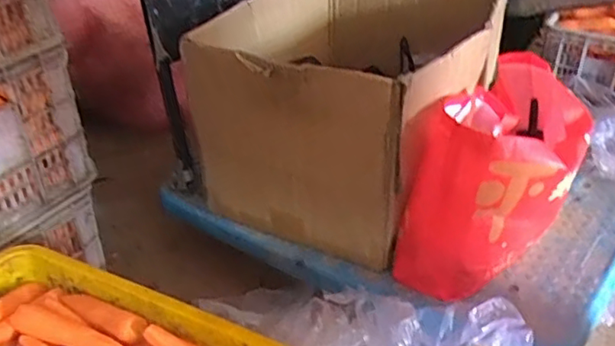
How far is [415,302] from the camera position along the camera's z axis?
96.3cm

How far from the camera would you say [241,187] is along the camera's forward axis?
124.9 cm

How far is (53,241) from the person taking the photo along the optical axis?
113.2cm

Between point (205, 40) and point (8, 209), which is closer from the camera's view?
point (8, 209)

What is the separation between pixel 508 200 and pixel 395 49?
2.104 feet

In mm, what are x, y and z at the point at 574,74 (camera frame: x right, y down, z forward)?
(811, -300, 1856)

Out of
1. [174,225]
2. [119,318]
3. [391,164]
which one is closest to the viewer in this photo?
[119,318]

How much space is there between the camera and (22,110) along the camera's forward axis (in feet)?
3.35

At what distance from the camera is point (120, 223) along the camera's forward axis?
58.90 inches

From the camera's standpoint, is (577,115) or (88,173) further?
(88,173)

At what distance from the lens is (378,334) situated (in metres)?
0.92

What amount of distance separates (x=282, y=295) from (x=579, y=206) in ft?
2.00

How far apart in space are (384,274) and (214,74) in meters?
0.45

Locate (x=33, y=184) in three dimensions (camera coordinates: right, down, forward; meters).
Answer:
(-0.476, 0.021, 1.066)

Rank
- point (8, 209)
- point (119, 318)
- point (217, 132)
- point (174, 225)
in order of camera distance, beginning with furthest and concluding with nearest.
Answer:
point (174, 225)
point (217, 132)
point (8, 209)
point (119, 318)

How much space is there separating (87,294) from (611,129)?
1.12m

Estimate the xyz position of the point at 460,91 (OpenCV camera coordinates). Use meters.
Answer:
(0.261, -0.140, 1.045)

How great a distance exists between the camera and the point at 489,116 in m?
1.10

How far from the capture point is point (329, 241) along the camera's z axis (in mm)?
1123

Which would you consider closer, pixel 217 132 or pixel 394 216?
pixel 394 216

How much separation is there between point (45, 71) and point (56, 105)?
0.212ft

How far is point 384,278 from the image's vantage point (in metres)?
1.02

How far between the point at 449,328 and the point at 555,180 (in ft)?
0.87
